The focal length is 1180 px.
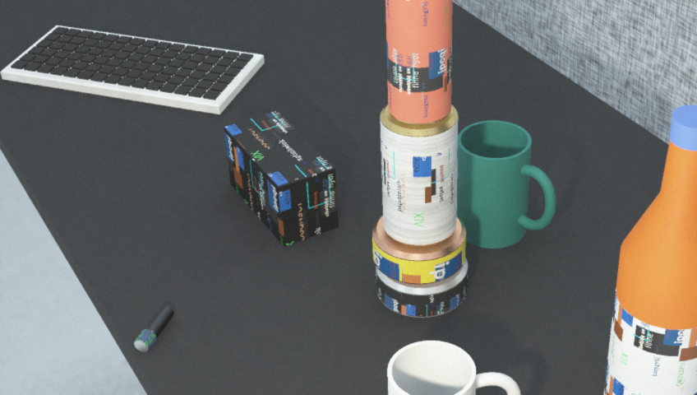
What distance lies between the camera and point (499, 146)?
45.72 inches

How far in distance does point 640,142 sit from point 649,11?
0.30m

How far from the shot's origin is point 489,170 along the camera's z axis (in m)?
1.10

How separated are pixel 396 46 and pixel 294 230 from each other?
285mm

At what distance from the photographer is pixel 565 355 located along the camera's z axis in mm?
1024

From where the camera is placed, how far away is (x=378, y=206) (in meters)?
1.22

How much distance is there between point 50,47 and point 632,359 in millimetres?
926

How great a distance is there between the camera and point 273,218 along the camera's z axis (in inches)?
45.96

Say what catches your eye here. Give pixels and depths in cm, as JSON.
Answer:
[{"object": "keyboard", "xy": [136, 68], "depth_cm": 144.7}, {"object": "battery", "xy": [154, 328], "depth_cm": 105.5}]

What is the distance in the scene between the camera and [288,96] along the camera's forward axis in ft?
4.62

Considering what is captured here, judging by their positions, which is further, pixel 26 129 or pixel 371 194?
pixel 26 129

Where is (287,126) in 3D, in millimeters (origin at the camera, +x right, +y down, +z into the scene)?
(-63, -73, 1214)

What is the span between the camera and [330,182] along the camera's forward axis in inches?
45.45

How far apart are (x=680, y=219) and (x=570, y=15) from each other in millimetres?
928

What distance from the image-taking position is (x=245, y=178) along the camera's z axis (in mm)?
1208

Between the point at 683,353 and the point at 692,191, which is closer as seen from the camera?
the point at 692,191

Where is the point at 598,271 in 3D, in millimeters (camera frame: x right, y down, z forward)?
(237, 70, 1116)

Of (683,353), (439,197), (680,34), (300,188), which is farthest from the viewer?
(680,34)
